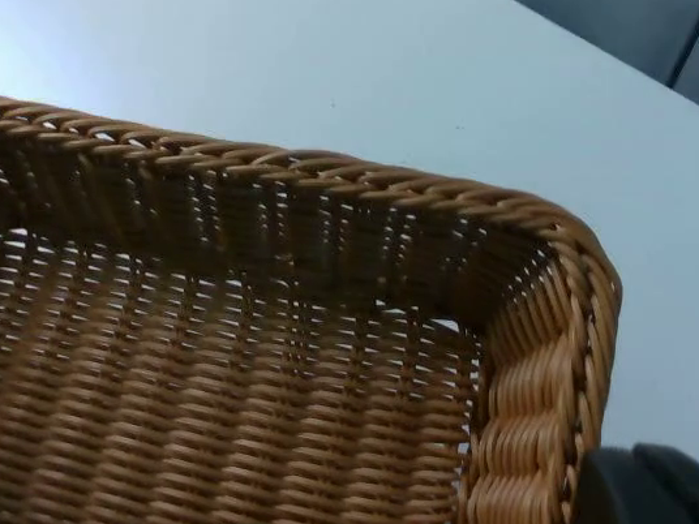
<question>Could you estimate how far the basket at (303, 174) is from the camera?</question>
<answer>29.9 cm</answer>
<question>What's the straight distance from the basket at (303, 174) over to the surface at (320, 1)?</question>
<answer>24.7 cm</answer>
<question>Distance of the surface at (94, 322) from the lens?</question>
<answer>36.7 cm</answer>
